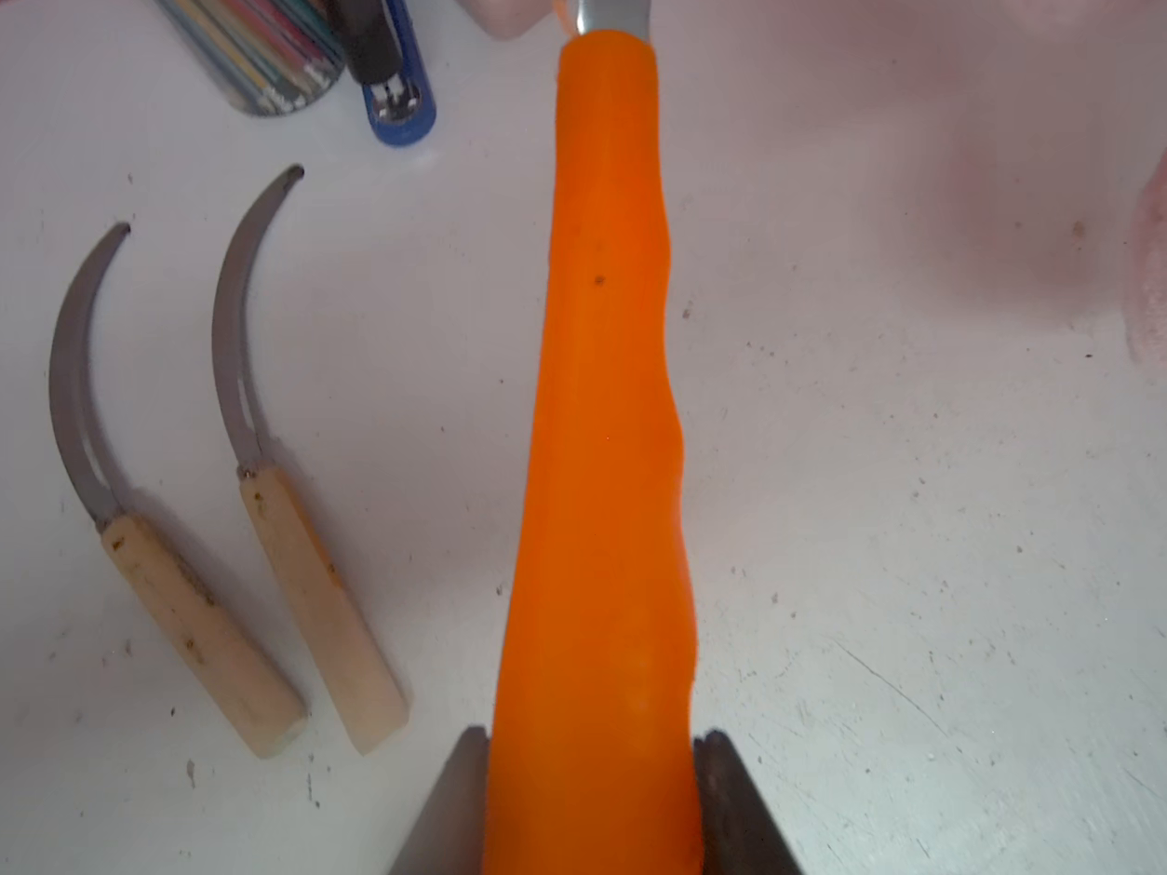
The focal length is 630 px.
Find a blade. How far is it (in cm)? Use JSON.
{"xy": [68, 378], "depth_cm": 32.9}
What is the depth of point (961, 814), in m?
0.241
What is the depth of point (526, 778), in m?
0.074
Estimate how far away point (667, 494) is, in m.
0.090
